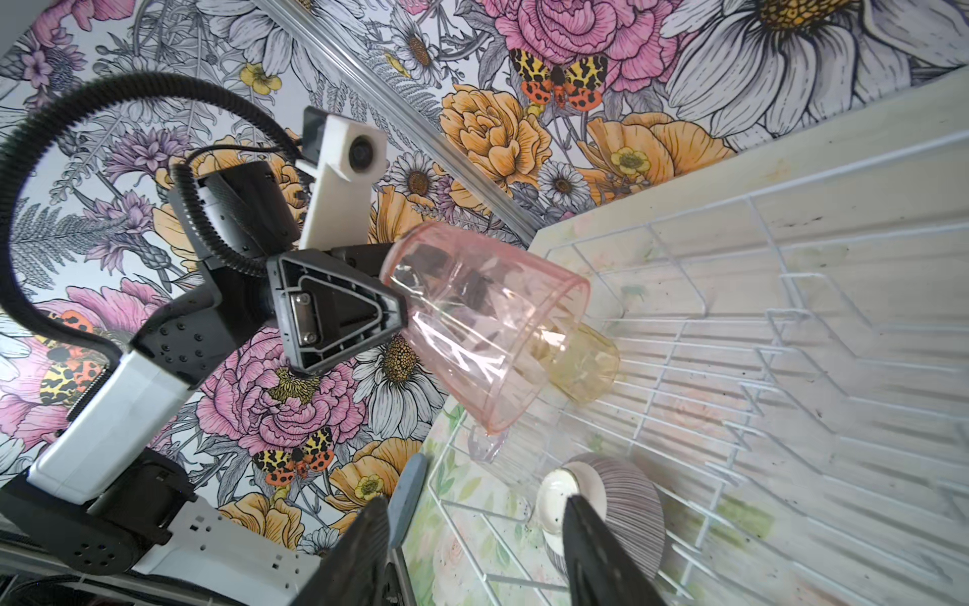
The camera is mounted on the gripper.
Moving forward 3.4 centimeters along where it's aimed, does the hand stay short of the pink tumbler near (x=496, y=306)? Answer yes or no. Yes.
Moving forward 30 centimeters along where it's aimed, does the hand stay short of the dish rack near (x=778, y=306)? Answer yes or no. No.
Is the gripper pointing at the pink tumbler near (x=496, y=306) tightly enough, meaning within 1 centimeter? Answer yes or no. No.
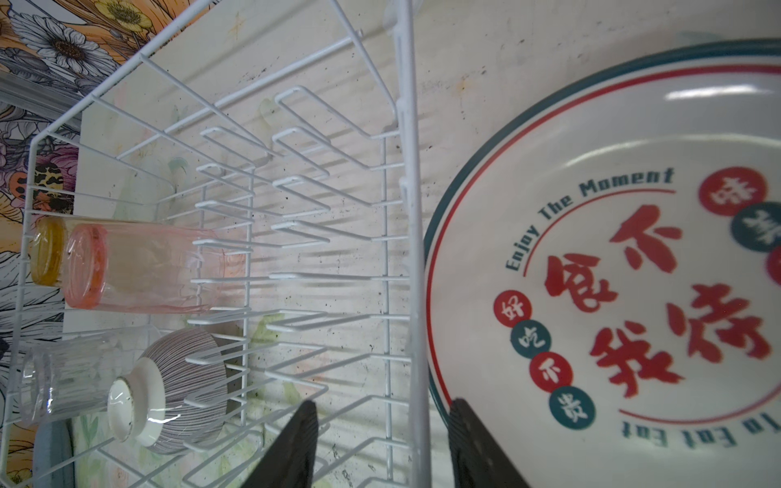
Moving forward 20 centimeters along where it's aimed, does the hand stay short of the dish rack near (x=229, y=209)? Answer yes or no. Yes.
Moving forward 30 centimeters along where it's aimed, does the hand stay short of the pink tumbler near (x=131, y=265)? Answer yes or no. No.
